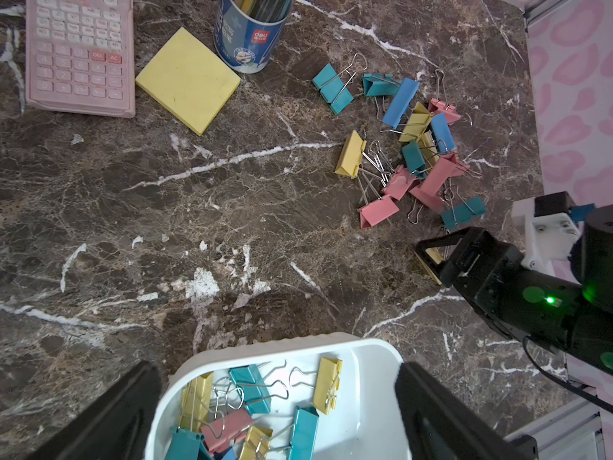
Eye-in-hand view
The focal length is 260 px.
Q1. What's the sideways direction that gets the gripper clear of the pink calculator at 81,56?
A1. right

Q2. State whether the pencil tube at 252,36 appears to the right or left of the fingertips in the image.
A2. left

